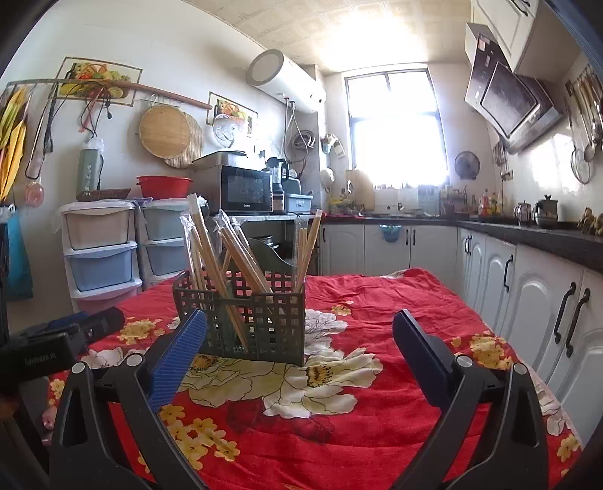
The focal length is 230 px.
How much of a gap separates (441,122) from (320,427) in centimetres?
274.3

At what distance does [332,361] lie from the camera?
10.59 inches

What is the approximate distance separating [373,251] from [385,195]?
30.57 inches

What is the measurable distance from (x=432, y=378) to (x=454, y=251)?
1.90 meters

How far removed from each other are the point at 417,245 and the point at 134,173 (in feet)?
6.63

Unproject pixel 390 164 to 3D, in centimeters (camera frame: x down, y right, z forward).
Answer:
(-91.7, 99.9, 229.6)

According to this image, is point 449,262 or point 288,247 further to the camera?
point 288,247

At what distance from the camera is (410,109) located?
2.09m

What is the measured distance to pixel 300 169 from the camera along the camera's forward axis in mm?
2323

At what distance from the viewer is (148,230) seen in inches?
33.37

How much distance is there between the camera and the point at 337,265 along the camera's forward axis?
6.820 ft

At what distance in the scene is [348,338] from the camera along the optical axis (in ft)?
1.07

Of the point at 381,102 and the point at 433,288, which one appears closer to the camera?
the point at 433,288

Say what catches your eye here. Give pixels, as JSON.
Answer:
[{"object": "dark counter", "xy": [540, 240]}]

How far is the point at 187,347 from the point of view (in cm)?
8.7

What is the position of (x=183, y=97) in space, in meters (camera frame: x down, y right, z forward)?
(-0.997, -0.763, 1.145)

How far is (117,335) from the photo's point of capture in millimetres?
296

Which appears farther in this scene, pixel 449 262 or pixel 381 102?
pixel 381 102
